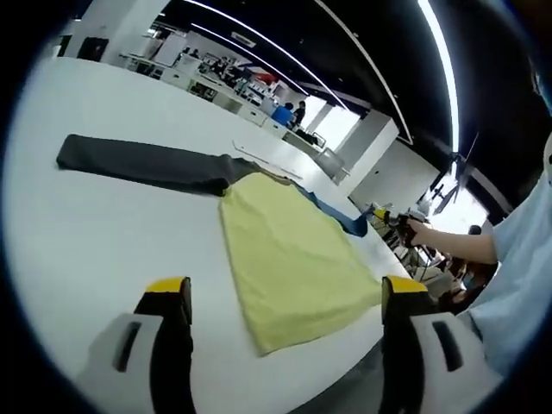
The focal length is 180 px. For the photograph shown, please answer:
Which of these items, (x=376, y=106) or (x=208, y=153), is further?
(x=376, y=106)

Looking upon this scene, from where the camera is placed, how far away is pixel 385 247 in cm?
70.8

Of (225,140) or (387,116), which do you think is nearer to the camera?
(225,140)

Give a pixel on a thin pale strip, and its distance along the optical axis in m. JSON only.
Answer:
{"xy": [251, 154], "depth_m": 0.534}

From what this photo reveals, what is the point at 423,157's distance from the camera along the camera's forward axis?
379.8 centimetres

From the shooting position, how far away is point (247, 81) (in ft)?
14.196

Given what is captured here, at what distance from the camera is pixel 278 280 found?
213 mm

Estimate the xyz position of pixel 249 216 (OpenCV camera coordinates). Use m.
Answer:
(-0.054, 0.020, 0.278)

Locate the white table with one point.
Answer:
[86,233]

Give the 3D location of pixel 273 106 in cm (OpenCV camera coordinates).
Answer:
(-16.4, -146.9, 250.3)

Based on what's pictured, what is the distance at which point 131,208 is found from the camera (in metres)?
0.148

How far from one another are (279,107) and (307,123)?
13.084 ft

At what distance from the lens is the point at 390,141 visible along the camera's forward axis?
3958 mm

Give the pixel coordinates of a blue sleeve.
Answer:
(341, 217)

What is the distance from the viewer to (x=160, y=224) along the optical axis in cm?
16.5

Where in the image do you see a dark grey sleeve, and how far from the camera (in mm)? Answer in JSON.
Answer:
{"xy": [147, 162], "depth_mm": 212}

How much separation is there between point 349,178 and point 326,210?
4023mm

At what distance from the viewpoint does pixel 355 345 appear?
0.182 metres

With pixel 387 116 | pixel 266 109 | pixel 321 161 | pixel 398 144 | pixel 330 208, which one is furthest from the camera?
pixel 398 144

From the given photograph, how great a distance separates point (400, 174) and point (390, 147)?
942 mm

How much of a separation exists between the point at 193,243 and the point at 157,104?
0.496 m
